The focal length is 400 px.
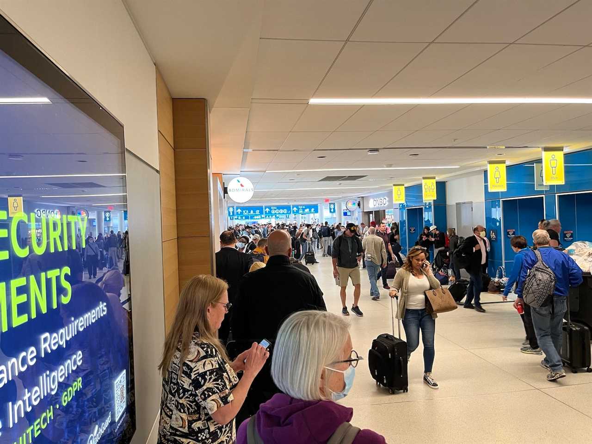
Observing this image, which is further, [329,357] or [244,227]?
[244,227]

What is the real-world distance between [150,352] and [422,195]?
16290 millimetres

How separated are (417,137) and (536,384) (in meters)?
4.60

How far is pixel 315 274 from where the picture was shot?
13.8 metres

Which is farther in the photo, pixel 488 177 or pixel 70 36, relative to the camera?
pixel 488 177

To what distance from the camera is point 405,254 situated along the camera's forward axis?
1853 centimetres

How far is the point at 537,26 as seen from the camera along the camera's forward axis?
9.86ft

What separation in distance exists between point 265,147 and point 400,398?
5.34 meters

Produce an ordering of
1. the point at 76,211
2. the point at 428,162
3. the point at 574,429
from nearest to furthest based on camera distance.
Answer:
the point at 76,211 < the point at 574,429 < the point at 428,162

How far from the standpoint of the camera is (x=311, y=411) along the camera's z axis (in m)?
1.17

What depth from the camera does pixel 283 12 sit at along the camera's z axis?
2676mm

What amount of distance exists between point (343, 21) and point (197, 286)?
2.11m

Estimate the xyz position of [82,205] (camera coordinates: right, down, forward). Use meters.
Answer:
(-0.64, -0.05, 1.20)

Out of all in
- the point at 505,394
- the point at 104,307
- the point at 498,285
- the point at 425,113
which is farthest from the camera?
the point at 498,285

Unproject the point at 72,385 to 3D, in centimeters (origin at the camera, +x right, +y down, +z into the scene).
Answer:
(-61, 45, 109)

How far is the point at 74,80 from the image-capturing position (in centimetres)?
122

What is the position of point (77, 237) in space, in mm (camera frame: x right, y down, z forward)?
(-629, 43, 1146)

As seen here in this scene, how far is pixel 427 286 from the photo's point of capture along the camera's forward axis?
14.1 ft

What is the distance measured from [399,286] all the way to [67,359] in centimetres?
381

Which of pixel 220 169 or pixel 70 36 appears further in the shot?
pixel 220 169

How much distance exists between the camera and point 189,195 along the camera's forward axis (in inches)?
147

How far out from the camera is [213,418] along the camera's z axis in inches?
67.7

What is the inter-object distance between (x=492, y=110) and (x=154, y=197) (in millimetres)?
4917
